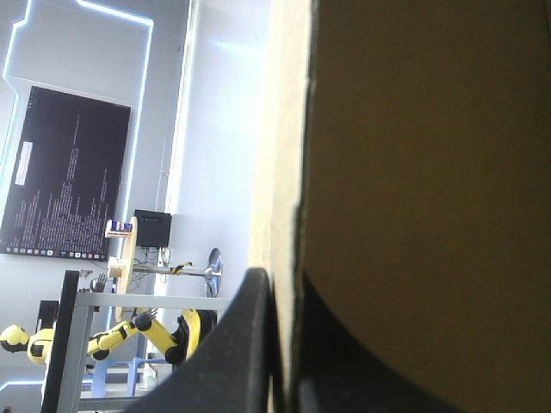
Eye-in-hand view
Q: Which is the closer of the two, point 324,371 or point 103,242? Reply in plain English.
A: Point 324,371, I think.
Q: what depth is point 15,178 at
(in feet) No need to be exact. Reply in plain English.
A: Maybe 13 ft.
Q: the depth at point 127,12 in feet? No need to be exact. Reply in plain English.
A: That's 14 ft.
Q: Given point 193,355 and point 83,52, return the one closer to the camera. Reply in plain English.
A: Point 193,355 is nearer.
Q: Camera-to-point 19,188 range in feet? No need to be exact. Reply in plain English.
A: 13 ft.
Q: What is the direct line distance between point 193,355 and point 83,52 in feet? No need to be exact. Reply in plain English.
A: My estimate is 16 ft.
